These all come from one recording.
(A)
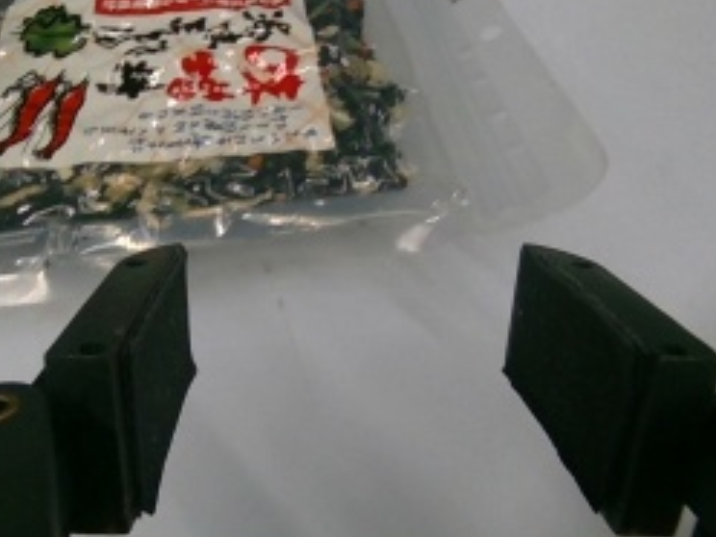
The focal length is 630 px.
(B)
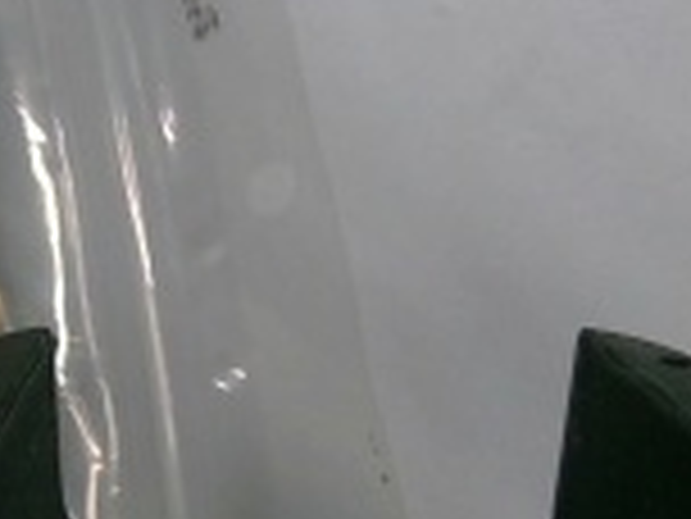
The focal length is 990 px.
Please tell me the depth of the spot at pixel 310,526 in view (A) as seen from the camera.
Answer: Roughly 166 millimetres.
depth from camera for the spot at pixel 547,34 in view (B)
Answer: Close to 183 millimetres.
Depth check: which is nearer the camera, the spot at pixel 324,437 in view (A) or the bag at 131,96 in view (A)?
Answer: It's the spot at pixel 324,437 in view (A).
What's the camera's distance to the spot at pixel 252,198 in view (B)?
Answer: About 165 millimetres from the camera.
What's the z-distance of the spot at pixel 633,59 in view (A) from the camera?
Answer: The depth is 277 millimetres.
